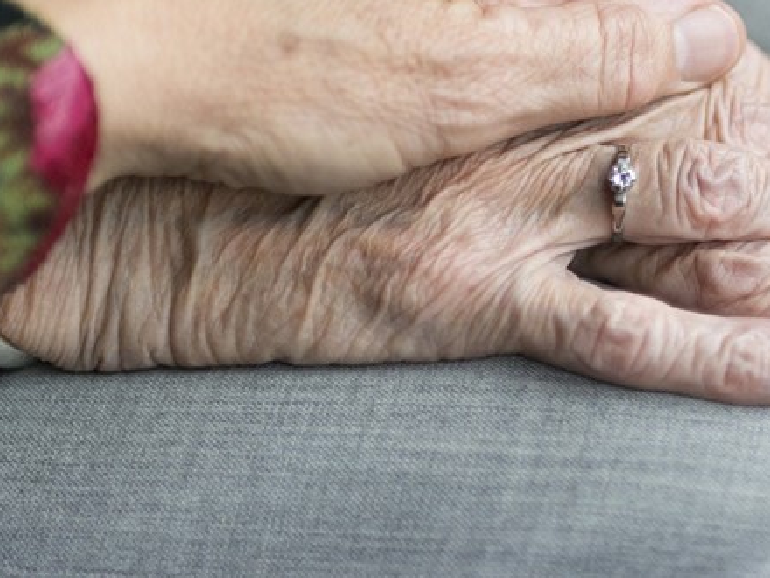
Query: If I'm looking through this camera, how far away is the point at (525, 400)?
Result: roughly 39.9 cm
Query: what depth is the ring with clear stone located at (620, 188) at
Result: roughly 41.5 cm
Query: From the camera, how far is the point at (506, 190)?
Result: roughly 42.1 cm
